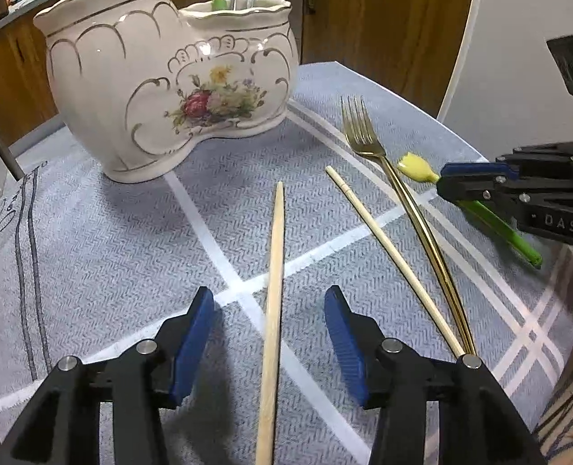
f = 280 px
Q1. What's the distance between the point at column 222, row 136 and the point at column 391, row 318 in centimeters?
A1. 16.6 cm.

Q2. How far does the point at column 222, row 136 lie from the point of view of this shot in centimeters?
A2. 19.4 cm.

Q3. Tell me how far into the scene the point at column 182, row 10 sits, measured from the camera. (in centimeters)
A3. 12.2 cm.

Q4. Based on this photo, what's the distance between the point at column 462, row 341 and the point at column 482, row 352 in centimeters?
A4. 1.7 cm.

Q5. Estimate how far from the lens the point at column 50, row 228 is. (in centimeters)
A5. 14.1 cm.

